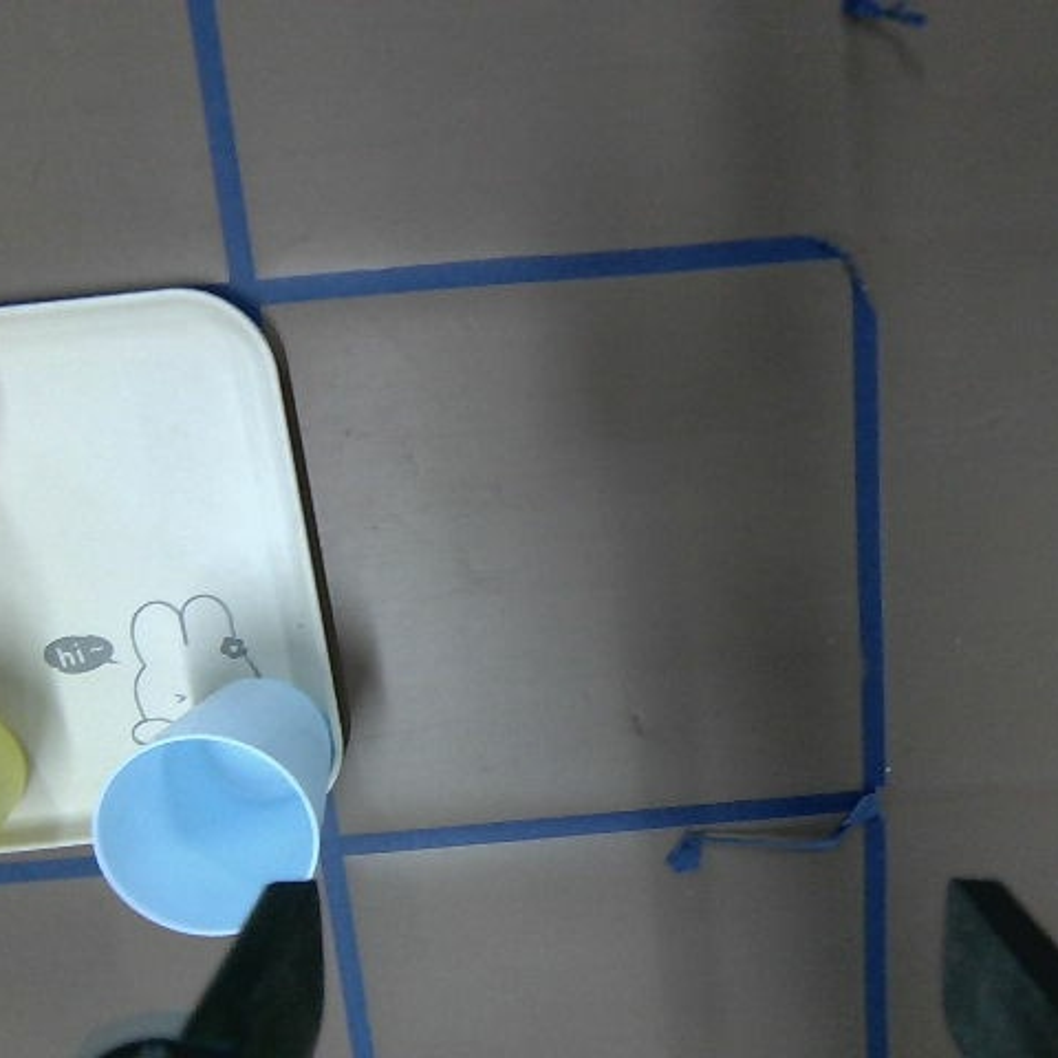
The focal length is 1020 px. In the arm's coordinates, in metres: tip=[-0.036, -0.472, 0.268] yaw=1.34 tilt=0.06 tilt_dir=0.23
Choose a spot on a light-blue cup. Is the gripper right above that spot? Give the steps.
Light-blue cup: at (212, 814)
Spot straight below the gripper: (579, 563)
Gap right in the picture ≈ -0.150 m
Gap up in the picture ≈ -0.094 m
Picture right, in the arm's axes = (cos(yaw), sin(yaw)) = (cos(1.34), sin(1.34)) = (0.229, 0.973)
Picture up, in the arm's axes = (-sin(yaw), cos(yaw)) = (-0.973, 0.229)
Move = gap right × picture right + gap up × picture up = -0.150 × (0.229, 0.973) + (-0.094) × (-0.973, 0.229) = (0.057, -0.167) m
Goal = tip + move = (-0.036, -0.472) + (0.057, -0.167) = (0.021, -0.639) m
Distance to move = √(0.057² + (-0.167)²) = 0.176 m
Lined up (within 0.02 m)? 0.176 ≥ 0.02, so no
